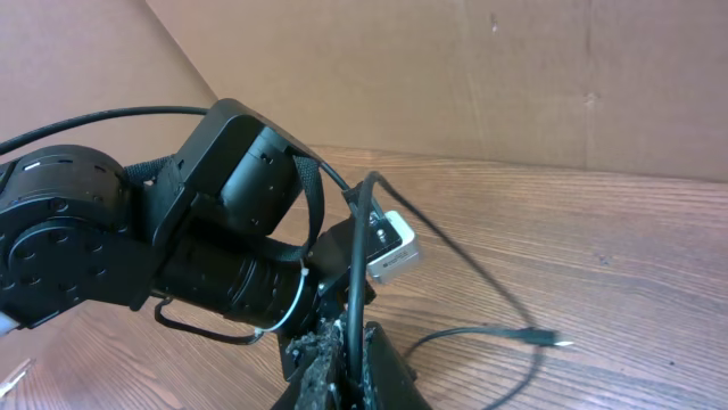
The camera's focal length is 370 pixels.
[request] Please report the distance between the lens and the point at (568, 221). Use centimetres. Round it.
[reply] 48 cm
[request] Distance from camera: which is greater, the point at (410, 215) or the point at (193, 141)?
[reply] the point at (410, 215)
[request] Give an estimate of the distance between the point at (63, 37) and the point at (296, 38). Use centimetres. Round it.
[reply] 52 cm
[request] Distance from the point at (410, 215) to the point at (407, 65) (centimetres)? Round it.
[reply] 23 cm
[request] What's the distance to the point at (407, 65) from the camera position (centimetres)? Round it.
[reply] 55 cm
